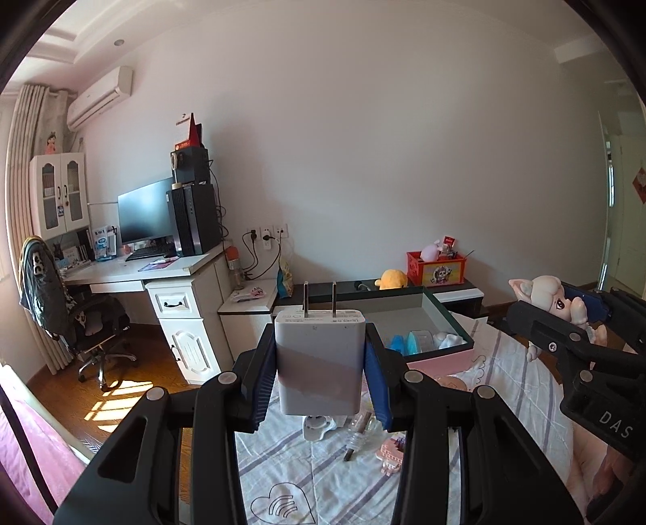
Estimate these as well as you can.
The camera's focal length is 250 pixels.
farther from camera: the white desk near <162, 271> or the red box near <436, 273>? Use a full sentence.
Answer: Comparing how far the white desk near <162, 271> and the red box near <436, 273> are from the camera, the farther is the red box.
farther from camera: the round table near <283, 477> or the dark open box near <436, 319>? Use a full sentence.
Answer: Comparing how far the round table near <283, 477> and the dark open box near <436, 319> are from the camera, the farther is the dark open box.
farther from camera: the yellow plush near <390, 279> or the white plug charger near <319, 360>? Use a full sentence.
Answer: Comparing how far the yellow plush near <390, 279> and the white plug charger near <319, 360> are from the camera, the farther is the yellow plush.
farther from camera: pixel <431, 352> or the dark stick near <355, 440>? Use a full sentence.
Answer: Comparing how far pixel <431, 352> and the dark stick near <355, 440> are from the camera, the farther is pixel <431, 352>.
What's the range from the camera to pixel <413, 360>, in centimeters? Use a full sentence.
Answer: The depth of pixel <413, 360> is 31.9 centimeters.
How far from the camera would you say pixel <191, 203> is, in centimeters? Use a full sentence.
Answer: Seen from the camera, pixel <191, 203> lies at a depth of 109.8 centimeters.
